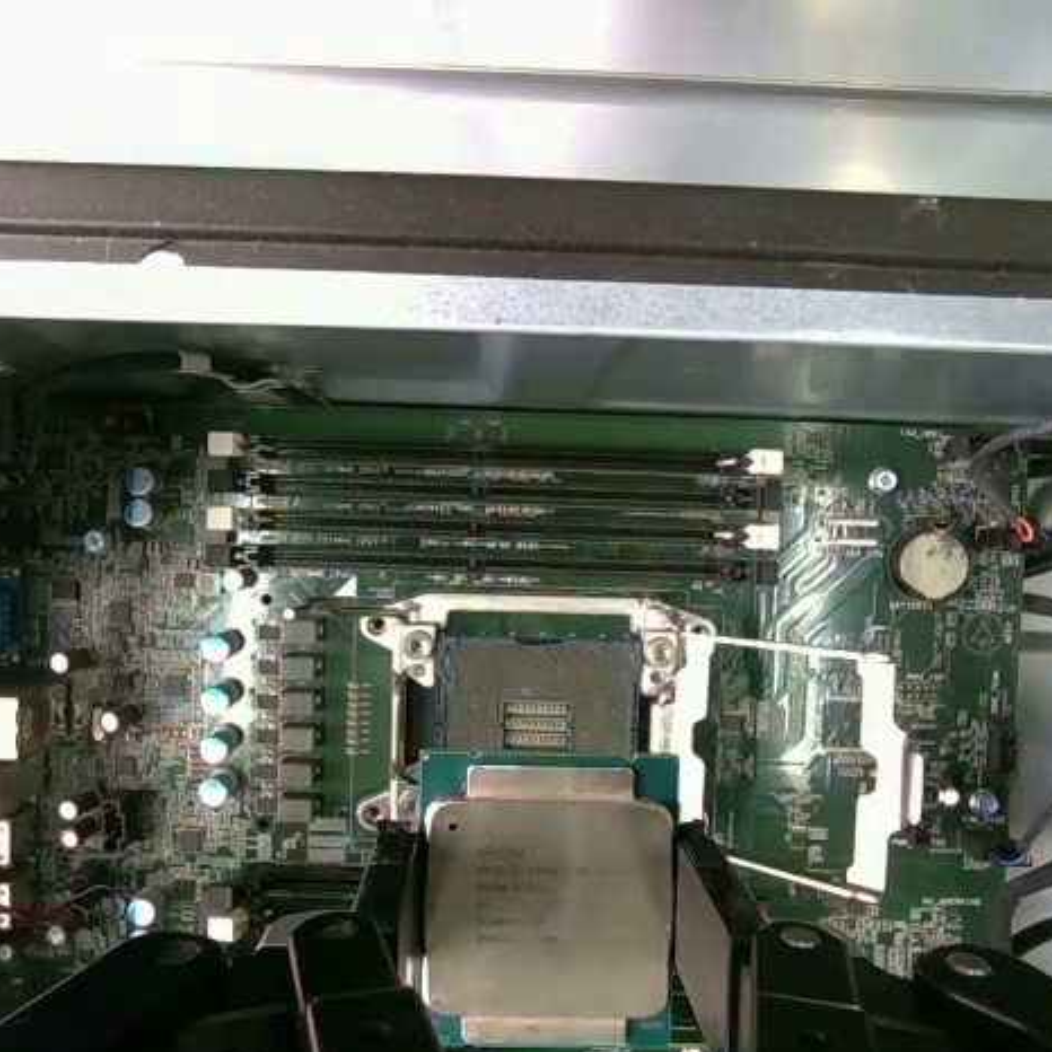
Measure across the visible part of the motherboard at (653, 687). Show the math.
True span ≈ 28.5 cm
Edges: (48, 684), (1014, 690)
Span in pixels = √((1014 - 48)² + (690 - 684)²) = 966 px
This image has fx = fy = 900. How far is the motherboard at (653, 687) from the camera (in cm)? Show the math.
Distance = focal length · true span / span in pixels = 900 · 28.5 / 966 = 26.6 cm
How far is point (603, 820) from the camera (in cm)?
15.1
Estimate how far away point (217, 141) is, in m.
0.28
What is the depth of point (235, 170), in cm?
10.8
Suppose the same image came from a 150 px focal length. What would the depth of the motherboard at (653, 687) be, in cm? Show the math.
Distance = focal length · true span / span in pixels = 150 · 28.5 / 966 = 4.4 cm
